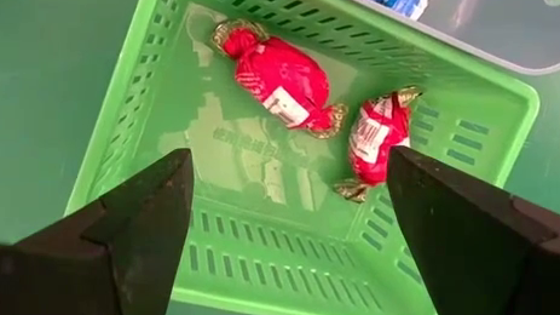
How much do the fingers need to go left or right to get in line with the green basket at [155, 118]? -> To line the gripper up with the green basket at [155, 118], it needs to move 5.2 cm to the left.
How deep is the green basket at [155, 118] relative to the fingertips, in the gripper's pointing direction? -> The gripper's remaining advance to be level with the green basket at [155, 118] is 6.2 cm.
